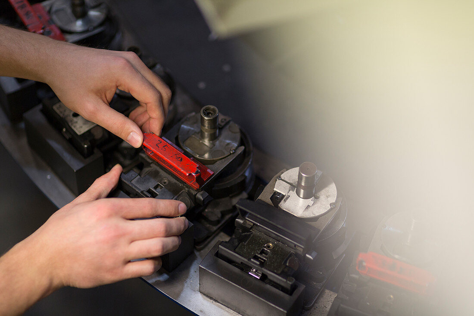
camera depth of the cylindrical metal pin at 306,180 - 0.683 m
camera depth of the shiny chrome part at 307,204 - 0.701 m
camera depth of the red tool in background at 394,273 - 0.659 m
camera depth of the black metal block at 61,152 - 0.797 m
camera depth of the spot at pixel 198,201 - 0.727 m
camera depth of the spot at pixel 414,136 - 0.928 m
